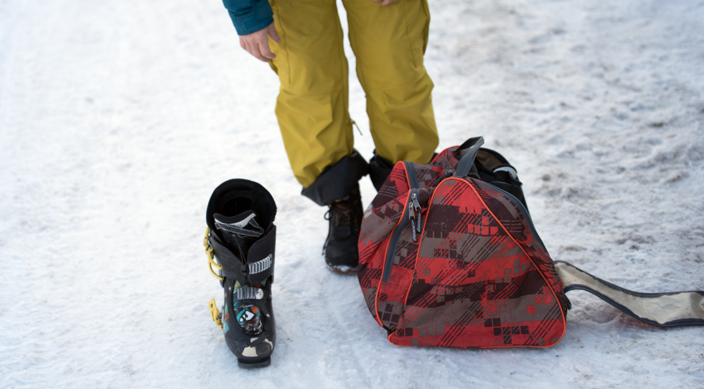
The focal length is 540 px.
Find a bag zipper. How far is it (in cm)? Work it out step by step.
Position in the image: (404, 220)
Opposite edges: (387, 281), (412, 164)
Apparent size = √((412 - 387)² + (281 - 164)²) = 120 px
True size ≈ 22.2 cm
Depth = focal length × true size / apparent size = 540 × 22.2 / 120 = 99.9 cm
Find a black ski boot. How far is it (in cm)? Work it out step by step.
Position in the image: (244, 268)
Opposite edges: (236, 179), (251, 368)
Apparent size = √((251 - 236)² + (368 - 179)²) = 190 px
True size ≈ 36.2 cm
Depth = focal length × true size / apparent size = 540 × 36.2 / 190 = 102.9 cm
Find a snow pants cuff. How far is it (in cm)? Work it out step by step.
Position in the image: (337, 179)
Opposite edges: (310, 199), (365, 160)
Apparent size = √((365 - 310)² + (199 - 160)²) = 67 px
True size ≈ 15.0 cm
Depth = focal length × true size / apparent size = 540 × 15.0 / 67 = 120.9 cm
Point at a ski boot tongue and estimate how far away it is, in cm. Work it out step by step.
Position in the image: (239, 231)
Opposite edges: (216, 213), (252, 242)
Apparent size = √((252 - 216)² + (242 - 213)²) = 46 px
True size ≈ 8.8 cm
Depth = focal length × true size / apparent size = 540 × 8.8 / 46 = 103.3 cm
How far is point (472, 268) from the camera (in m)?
0.983
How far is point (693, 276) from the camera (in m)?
1.110
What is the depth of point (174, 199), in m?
1.543
